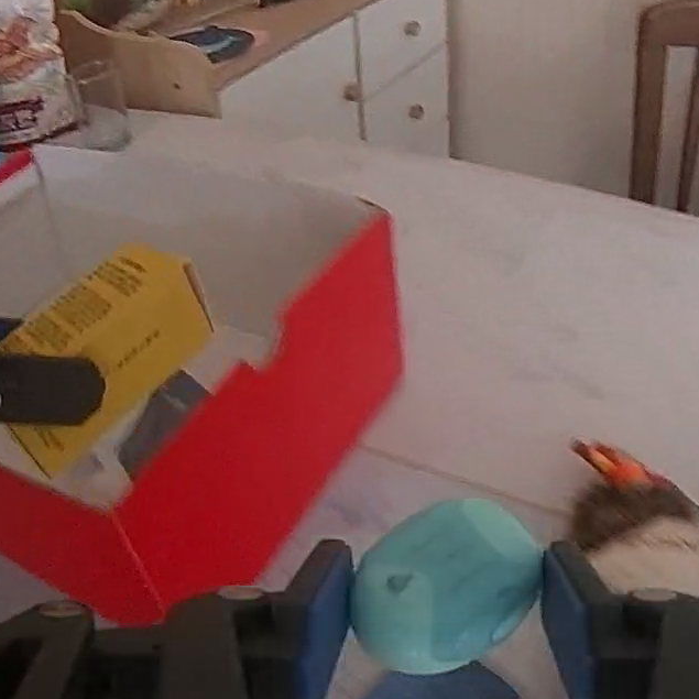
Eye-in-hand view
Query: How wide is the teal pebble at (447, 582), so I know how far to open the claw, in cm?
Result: About 3.4 cm across.
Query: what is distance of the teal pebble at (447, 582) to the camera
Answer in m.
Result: Approximately 0.131 m.
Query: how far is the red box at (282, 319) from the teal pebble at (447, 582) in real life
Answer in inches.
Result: I'd say 8.7 in.
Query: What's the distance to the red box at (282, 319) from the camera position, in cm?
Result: Roughly 33.3 cm from the viewpoint.
